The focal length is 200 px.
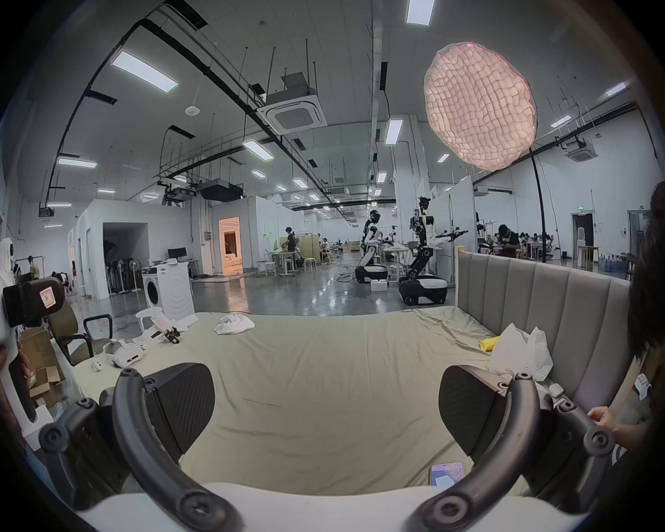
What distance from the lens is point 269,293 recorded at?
4.13m

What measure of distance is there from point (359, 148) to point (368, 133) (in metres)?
0.89

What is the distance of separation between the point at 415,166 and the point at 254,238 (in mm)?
6054

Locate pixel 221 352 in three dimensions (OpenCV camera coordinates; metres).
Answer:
(-0.501, 0.394, 0.776)

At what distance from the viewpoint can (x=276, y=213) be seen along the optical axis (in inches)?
303.39

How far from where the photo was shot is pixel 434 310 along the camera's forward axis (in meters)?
1.12

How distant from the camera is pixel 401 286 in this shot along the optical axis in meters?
2.73

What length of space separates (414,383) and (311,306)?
264.1 centimetres

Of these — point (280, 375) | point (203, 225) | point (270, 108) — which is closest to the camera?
point (280, 375)

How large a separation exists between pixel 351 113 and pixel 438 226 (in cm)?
448.7

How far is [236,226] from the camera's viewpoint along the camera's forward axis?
7188 mm

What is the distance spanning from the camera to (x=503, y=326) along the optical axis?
63.4 centimetres

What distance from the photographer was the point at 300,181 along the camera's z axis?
7.38m

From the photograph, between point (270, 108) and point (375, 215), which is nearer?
point (270, 108)

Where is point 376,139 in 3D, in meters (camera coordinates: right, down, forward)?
(1.560, -4.434, 6.103)

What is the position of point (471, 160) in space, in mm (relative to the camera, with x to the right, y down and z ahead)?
(938, -707, 1031)

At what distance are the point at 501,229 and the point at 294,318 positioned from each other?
4.37 metres

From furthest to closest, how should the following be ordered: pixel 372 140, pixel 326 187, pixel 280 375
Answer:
pixel 326 187 > pixel 372 140 > pixel 280 375

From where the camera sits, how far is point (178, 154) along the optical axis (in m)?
5.49

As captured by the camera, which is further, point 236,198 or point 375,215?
point 236,198

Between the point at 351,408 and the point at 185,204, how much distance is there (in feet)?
29.33

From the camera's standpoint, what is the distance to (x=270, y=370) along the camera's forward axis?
665 mm

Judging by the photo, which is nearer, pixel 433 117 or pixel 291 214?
pixel 433 117
